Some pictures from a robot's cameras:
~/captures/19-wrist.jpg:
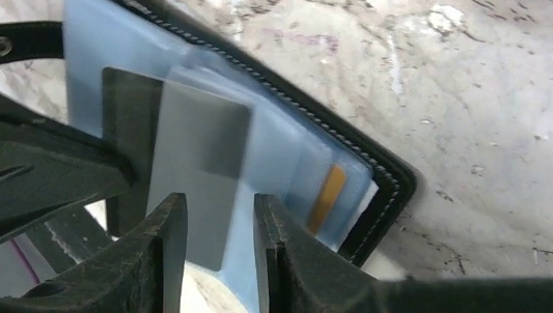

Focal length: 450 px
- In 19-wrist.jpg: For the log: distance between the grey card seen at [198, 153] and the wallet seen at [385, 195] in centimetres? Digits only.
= 6.4
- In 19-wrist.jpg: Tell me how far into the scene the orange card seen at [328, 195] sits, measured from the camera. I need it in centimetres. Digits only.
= 13.5
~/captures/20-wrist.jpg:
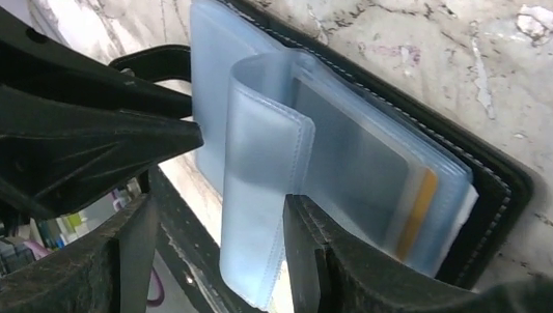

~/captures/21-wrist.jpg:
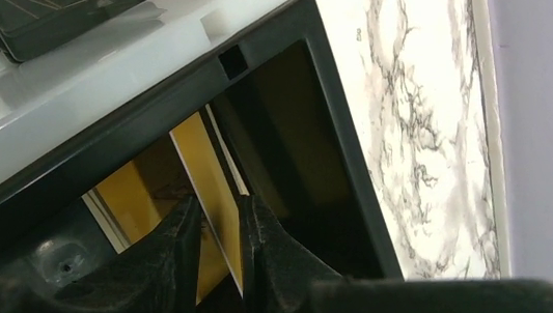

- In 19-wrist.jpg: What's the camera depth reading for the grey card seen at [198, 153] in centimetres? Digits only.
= 15.5
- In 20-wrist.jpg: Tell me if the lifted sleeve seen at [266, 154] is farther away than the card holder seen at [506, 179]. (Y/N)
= Y
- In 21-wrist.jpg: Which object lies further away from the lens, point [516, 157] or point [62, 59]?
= point [516, 157]
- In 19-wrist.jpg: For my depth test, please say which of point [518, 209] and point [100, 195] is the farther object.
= point [100, 195]
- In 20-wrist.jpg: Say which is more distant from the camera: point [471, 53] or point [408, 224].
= point [408, 224]
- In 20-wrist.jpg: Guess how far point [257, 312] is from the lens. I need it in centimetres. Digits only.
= 28.9
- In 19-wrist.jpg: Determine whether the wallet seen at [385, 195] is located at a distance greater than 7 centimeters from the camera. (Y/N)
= Y
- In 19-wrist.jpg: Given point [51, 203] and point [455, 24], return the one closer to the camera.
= point [455, 24]
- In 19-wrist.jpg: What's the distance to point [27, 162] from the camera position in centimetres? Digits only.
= 15.4
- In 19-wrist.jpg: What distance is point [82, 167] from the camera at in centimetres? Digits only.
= 16.0
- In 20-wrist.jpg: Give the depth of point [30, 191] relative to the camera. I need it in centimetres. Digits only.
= 18.3
